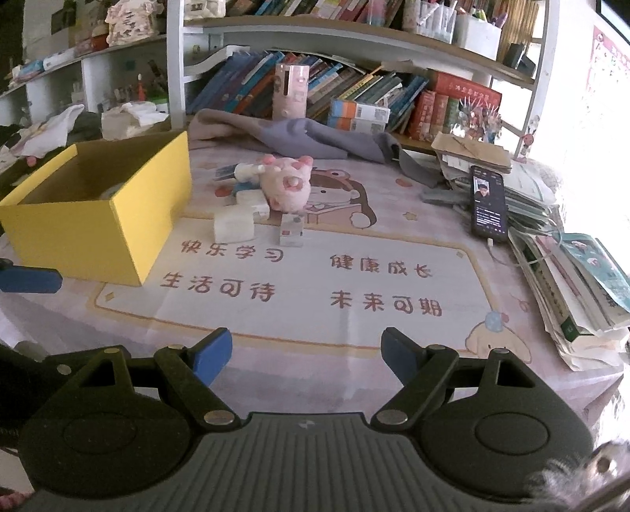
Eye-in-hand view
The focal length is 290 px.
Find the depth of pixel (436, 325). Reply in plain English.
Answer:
In camera coordinates, pixel (436, 325) has a depth of 30.6 centimeters.
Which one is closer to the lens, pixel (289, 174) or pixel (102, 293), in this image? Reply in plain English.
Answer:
When pixel (289, 174) and pixel (102, 293) are compared by distance to the camera, the closer is pixel (102, 293).
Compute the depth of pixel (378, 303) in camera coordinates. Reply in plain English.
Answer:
The distance between the lens and pixel (378, 303) is 32.5 centimeters.
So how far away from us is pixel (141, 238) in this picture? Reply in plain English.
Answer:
The depth of pixel (141, 238) is 30.1 centimeters.
